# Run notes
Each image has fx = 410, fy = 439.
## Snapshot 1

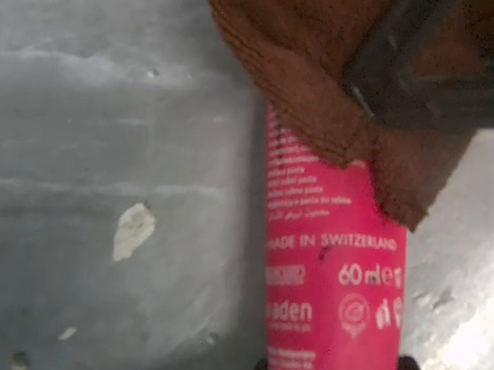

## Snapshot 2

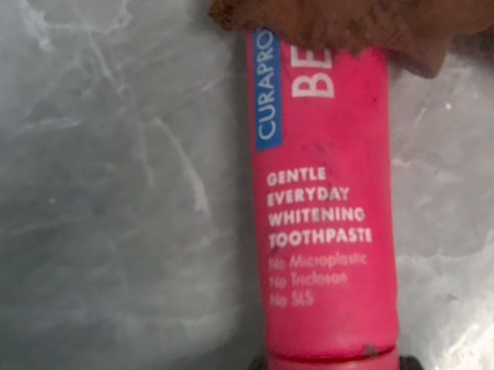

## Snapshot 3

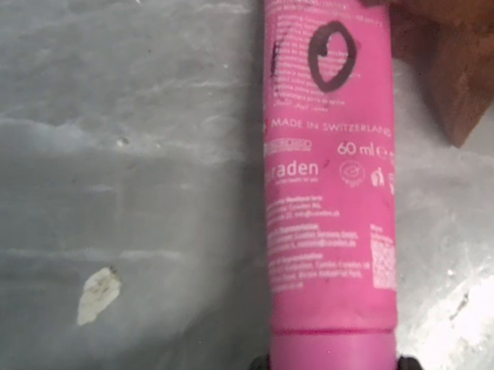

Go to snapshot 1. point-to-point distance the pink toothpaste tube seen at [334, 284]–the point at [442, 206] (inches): 1.5
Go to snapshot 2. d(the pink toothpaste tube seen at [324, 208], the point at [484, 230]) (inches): 1.9
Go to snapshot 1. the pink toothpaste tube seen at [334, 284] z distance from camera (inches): 3.4
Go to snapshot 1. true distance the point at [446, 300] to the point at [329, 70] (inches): 2.4
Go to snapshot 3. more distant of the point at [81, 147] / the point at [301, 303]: point at [81, 147]
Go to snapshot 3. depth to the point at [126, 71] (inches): 5.1
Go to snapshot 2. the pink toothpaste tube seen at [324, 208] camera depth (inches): 3.3
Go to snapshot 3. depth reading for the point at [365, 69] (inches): 4.1
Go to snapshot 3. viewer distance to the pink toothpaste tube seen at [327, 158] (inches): 3.9
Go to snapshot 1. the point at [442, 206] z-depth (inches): 4.0
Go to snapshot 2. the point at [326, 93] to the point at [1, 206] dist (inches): 3.3
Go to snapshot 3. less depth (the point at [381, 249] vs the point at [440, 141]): point at [381, 249]
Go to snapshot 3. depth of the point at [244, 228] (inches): 4.8
